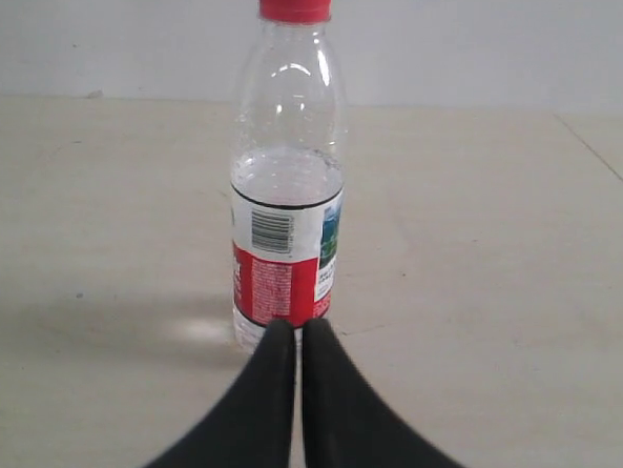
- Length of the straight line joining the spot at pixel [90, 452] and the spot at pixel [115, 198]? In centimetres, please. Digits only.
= 25.6
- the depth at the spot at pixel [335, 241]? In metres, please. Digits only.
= 0.307
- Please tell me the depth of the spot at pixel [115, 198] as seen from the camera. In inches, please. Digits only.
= 19.1
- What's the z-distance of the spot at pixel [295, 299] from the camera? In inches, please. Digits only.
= 12.1
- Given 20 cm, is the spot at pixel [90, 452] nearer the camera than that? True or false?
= False.
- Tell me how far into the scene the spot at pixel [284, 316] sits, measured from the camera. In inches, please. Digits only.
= 12.4
